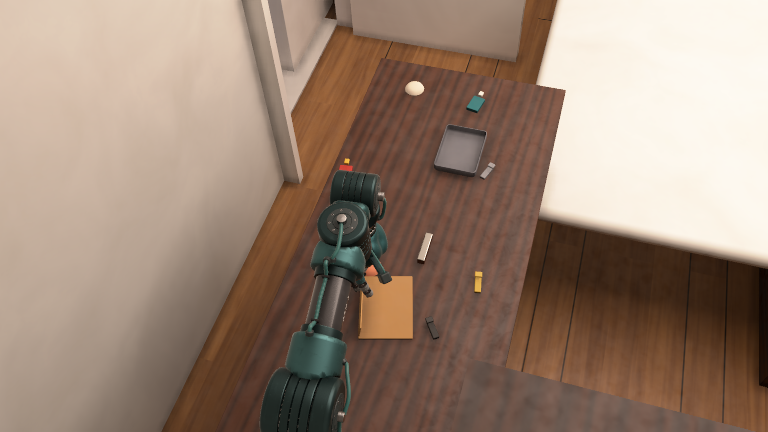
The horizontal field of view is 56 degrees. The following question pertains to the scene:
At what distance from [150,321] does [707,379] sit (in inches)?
71.45

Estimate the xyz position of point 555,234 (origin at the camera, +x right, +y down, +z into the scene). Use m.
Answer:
(0.663, 0.071, 2.794)

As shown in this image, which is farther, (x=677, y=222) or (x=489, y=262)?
(x=677, y=222)

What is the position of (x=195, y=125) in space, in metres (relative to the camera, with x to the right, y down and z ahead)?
(-0.565, -0.271, 2.168)

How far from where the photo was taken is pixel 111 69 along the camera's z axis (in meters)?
1.712

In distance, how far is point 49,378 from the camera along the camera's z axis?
1735mm

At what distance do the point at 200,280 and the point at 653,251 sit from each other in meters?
1.664

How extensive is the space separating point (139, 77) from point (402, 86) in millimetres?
708

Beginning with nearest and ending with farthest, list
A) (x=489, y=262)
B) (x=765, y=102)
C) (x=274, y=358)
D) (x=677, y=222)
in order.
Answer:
(x=274, y=358) < (x=489, y=262) < (x=677, y=222) < (x=765, y=102)

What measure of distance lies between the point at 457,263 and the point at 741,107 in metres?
1.313

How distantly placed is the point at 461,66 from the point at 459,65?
1.1 cm

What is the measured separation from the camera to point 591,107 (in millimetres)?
2417

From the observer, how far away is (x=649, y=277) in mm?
2665

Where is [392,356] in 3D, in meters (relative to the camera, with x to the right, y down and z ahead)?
(0.018, 0.303, 1.560)

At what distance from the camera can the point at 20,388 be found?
1638mm

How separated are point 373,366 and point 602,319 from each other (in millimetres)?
1298

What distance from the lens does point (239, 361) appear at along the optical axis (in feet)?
8.296

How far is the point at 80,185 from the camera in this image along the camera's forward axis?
1.692m

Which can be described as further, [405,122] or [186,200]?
[186,200]

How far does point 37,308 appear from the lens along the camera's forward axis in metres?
1.636

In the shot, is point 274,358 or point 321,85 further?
point 321,85

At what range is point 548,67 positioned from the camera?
254.0 cm

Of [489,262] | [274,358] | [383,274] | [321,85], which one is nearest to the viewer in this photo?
[383,274]
